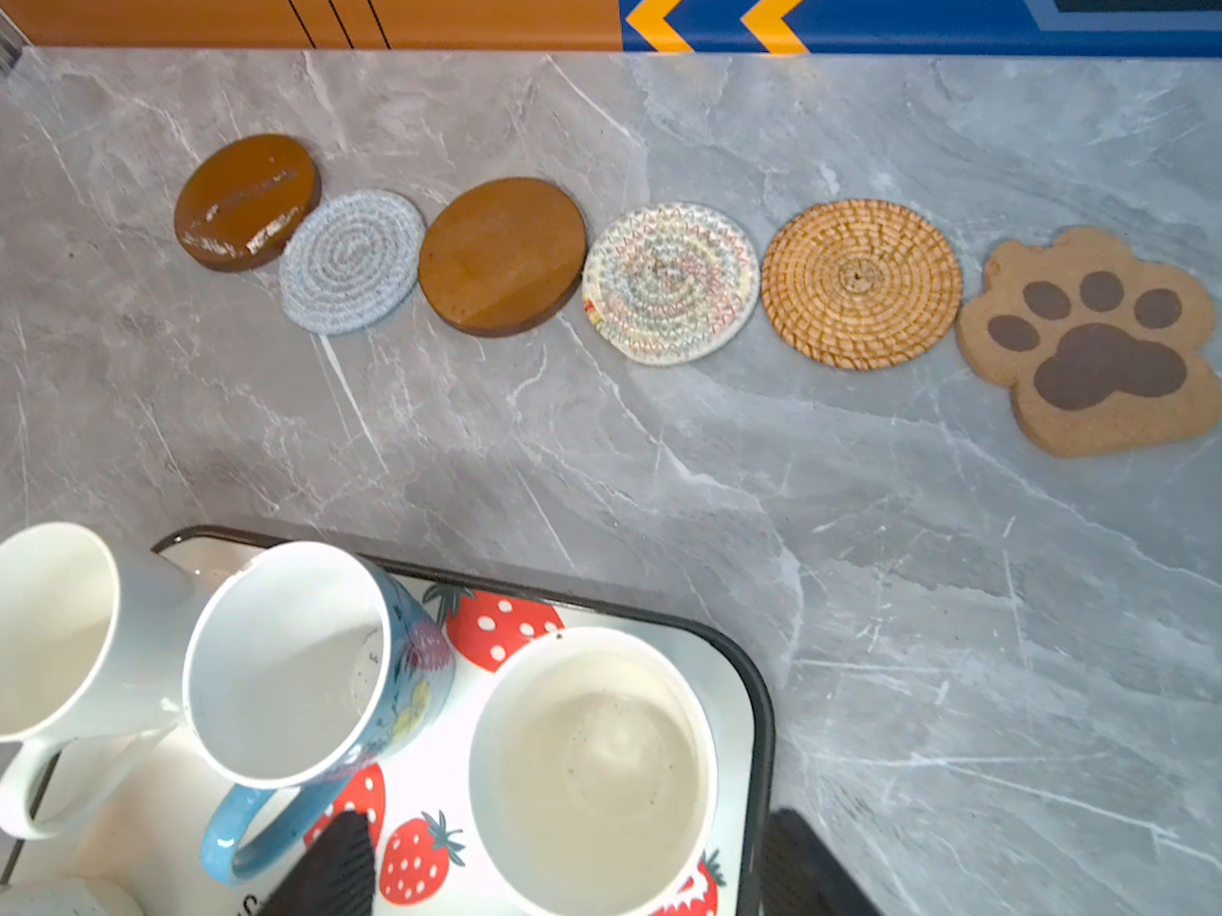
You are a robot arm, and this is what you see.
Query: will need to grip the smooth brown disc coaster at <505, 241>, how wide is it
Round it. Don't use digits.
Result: eleven centimetres
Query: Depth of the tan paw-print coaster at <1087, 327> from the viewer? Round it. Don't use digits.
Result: thirty-three centimetres
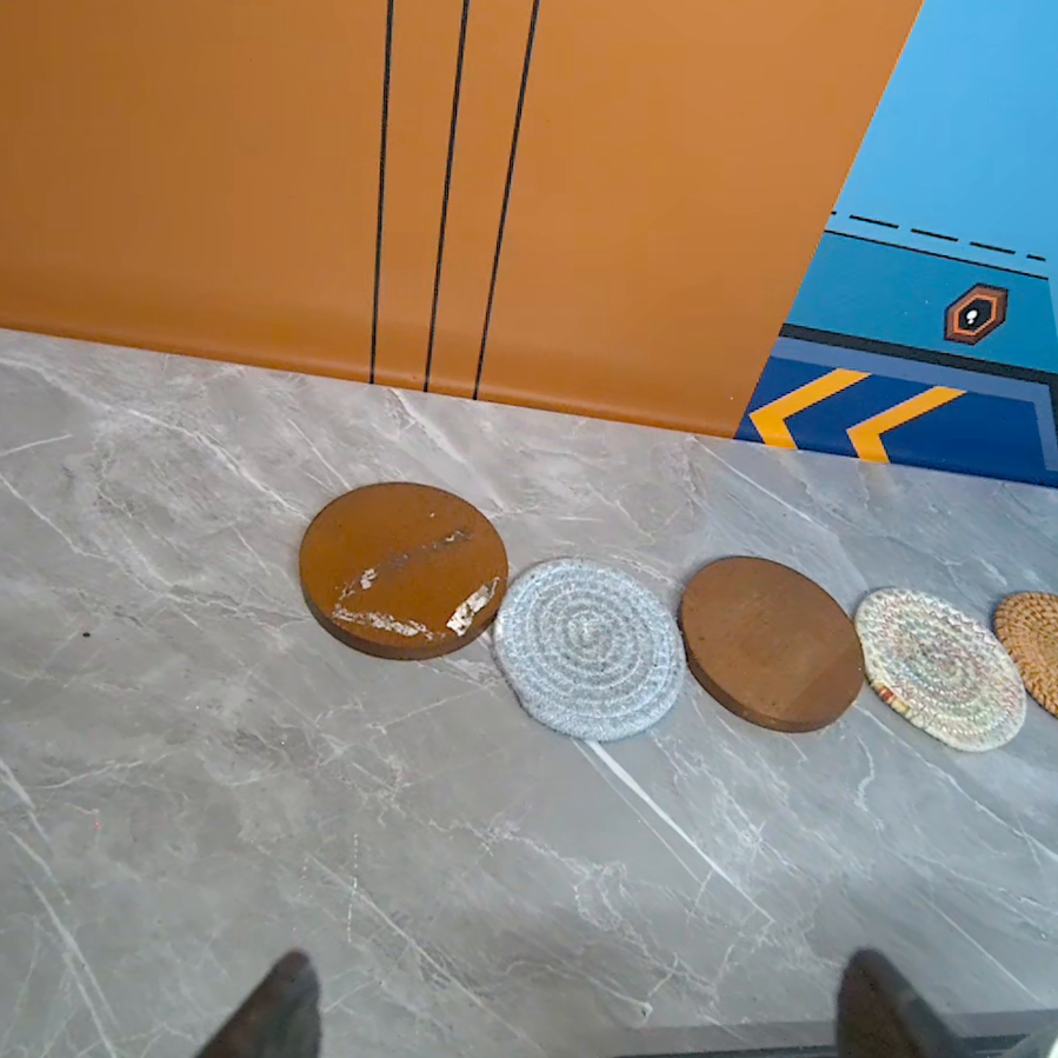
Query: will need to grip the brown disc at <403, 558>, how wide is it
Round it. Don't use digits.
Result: eleven centimetres
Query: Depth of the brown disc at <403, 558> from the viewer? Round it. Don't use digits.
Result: forty-two centimetres
